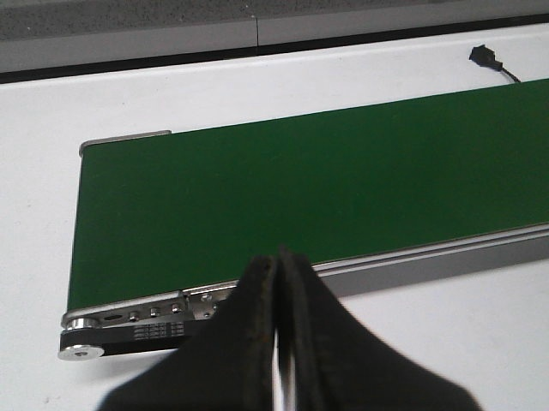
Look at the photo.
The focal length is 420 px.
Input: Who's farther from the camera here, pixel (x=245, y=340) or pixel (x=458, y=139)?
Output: pixel (x=458, y=139)
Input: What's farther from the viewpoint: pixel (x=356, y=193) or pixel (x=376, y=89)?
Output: pixel (x=376, y=89)
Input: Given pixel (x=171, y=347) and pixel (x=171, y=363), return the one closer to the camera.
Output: pixel (x=171, y=363)
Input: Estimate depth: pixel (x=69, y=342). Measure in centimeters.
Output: 26.9 cm
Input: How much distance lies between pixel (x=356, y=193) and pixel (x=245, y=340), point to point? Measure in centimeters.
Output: 27.5 cm
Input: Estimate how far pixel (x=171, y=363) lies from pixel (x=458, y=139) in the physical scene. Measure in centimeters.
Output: 35.7 cm
